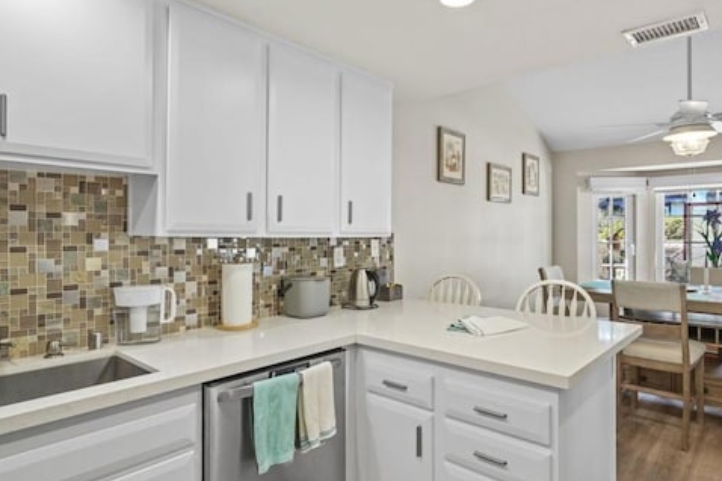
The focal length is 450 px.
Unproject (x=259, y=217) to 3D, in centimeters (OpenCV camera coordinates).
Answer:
(-44, -11, 204)

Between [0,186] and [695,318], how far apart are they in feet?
13.6

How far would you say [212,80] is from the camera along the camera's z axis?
6.15 ft

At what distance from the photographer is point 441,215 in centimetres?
351

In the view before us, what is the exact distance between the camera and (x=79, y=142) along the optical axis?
5.13 ft

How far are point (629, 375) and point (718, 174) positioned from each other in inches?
114

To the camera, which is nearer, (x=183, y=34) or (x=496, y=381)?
(x=496, y=381)

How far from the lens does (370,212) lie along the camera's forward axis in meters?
2.52

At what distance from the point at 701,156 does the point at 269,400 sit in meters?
4.99

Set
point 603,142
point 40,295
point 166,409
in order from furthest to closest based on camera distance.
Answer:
1. point 603,142
2. point 40,295
3. point 166,409

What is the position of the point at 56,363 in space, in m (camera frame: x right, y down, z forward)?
(-1.03, 0.42, 1.66)

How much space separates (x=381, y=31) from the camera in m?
2.03

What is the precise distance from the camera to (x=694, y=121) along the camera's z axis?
2761mm

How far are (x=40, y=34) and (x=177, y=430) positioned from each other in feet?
4.26

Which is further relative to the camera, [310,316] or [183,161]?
[310,316]

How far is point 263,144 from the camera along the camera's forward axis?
80.4 inches

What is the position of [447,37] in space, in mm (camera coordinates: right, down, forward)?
(416, -963, 2072)

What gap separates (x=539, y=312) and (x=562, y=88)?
2.86 metres

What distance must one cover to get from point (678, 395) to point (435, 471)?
2.12m

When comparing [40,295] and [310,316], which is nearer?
[40,295]

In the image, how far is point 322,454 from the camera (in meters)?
1.87

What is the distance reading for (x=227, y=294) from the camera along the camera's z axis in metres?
2.09

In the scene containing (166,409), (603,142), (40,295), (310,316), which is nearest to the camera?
(166,409)
